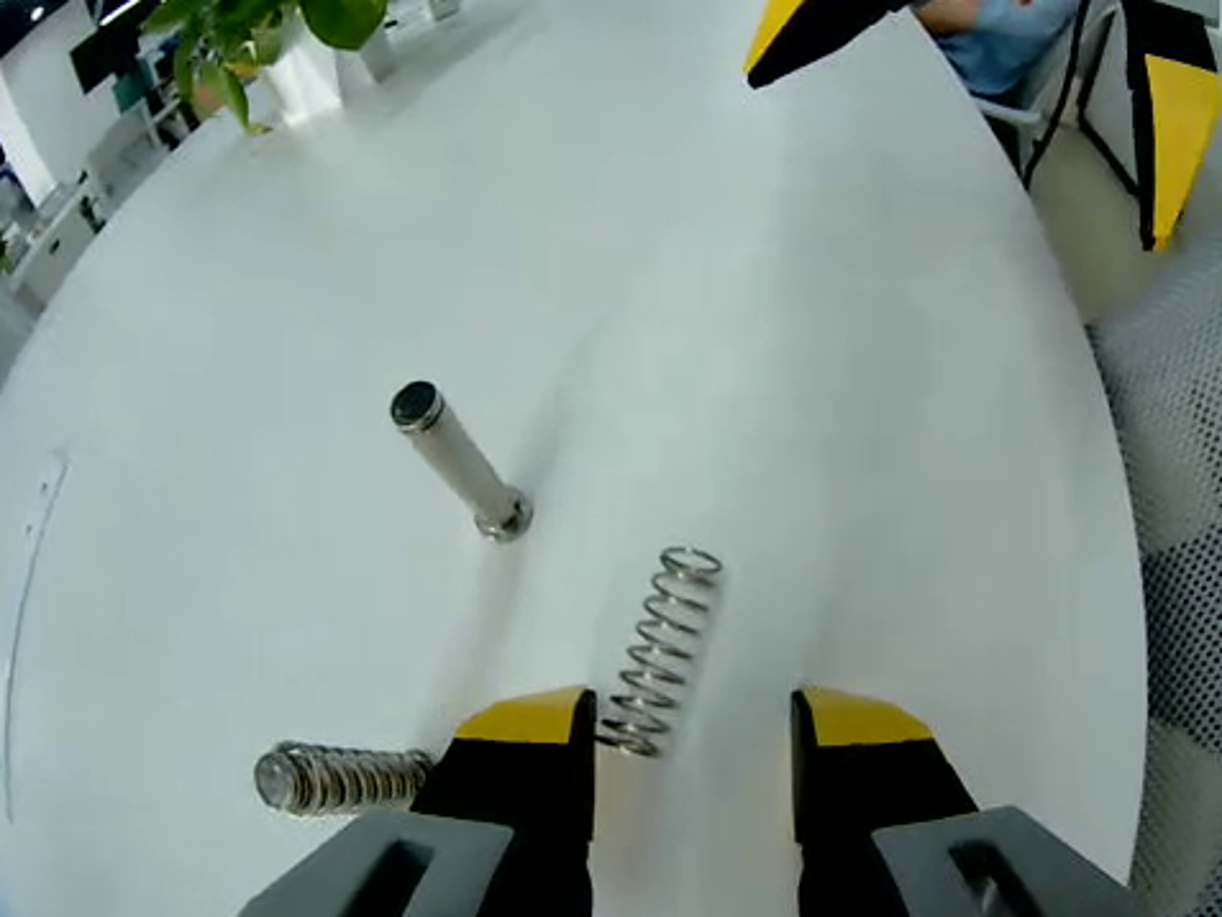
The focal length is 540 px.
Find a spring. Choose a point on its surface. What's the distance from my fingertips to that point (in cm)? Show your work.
Where the fingertips would meet: pixel (697, 716), depth ≈ 11.6 cm
Spring: pixel (667, 644), depth ≈ 12.8 cm
Ahead = object depth - fingertip depth = 12.8 - 11.6 = 1.2 cm
Right of the fingertips ≈ -0.7 cm
Down from the fingertips ≈ -1.4 cm
Straight-line distance = √(ahead² + right² + down²) = √(1.2² + (-0.7)² + (-1.4)²) = 2.0 cm
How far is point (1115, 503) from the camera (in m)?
0.136
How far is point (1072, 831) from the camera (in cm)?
9.1
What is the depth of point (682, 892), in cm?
9.7
